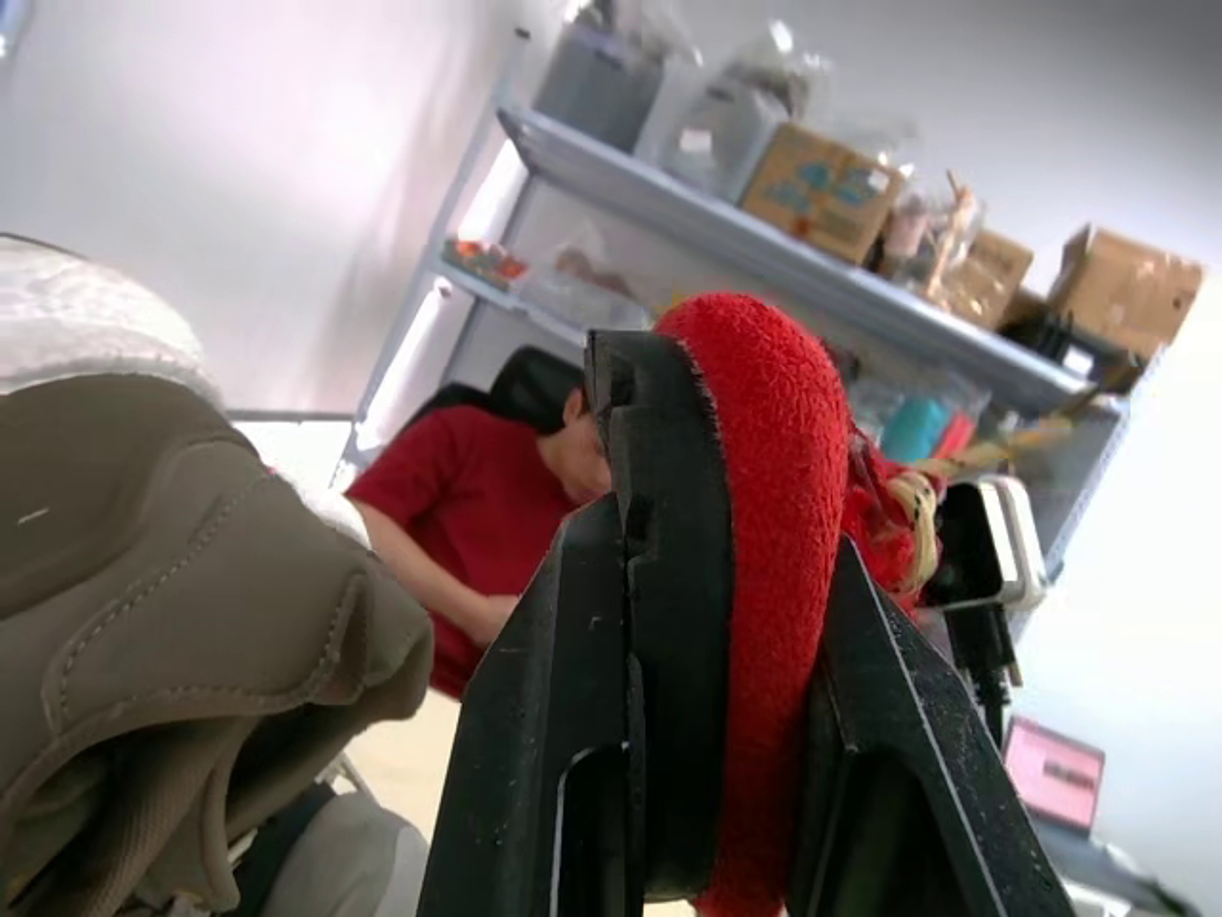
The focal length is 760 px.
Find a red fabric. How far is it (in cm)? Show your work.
Location: (770, 377)
Opposite edges: (749, 298), (787, 871)
Size in pixels = √((787 - 749)² + (871 - 298)²) = 574 px
True size ≈ 5.6 cm
Distance from the camera = focal length · true size / size in pixels = 760 · 5.6 / 574 = 7.4 cm
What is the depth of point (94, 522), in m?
0.12
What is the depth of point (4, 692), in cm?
10.7
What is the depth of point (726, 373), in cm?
7.4
